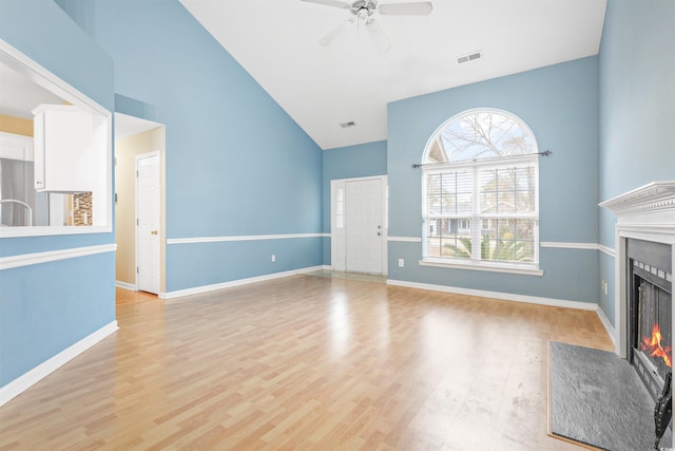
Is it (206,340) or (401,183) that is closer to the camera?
(206,340)

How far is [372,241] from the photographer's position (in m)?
6.77

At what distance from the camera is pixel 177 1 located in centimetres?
451

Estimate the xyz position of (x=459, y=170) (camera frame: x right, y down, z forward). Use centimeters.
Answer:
(188, -85, 489)

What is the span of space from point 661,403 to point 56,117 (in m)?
4.55

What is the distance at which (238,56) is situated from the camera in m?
5.25

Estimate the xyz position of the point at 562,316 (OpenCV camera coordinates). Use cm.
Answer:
(260, 105, 367)

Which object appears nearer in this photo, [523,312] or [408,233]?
[523,312]

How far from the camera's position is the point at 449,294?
4.77 meters

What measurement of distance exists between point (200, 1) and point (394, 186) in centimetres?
393

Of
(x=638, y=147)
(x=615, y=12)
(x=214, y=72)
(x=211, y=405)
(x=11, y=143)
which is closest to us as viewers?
(x=211, y=405)

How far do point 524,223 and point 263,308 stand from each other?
12.1 ft

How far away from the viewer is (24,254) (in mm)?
2090

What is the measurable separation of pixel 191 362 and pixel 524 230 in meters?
4.31

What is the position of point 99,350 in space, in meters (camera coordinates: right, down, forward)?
(-2.02, 1.06, 2.70)

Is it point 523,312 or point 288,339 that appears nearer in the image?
point 288,339

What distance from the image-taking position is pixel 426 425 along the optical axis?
1.69 meters

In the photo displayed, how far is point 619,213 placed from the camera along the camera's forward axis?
2502 millimetres

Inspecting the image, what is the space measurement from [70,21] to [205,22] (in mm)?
2628

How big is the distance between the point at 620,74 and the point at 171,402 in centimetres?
424

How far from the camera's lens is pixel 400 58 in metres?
4.54

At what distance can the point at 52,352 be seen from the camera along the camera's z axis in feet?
7.66

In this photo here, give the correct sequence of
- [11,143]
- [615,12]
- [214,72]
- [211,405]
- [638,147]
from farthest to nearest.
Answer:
[214,72], [11,143], [615,12], [638,147], [211,405]
